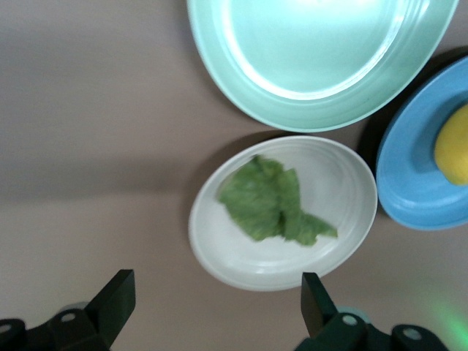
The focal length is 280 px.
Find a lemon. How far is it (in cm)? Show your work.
Pixel: (450, 149)
Opposite edges: (451, 115), (451, 182)
Span in pixels = 182 - 115 = 67 px
Real span: about 6.7 cm
Distance = focal length * real span / span in pixels = 280 * 6.7 / 67 = 28.0 cm
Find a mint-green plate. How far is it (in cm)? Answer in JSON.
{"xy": [303, 65], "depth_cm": 23.7}
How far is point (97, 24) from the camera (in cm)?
21.2
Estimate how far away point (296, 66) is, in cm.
23.7
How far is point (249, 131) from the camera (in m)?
0.271
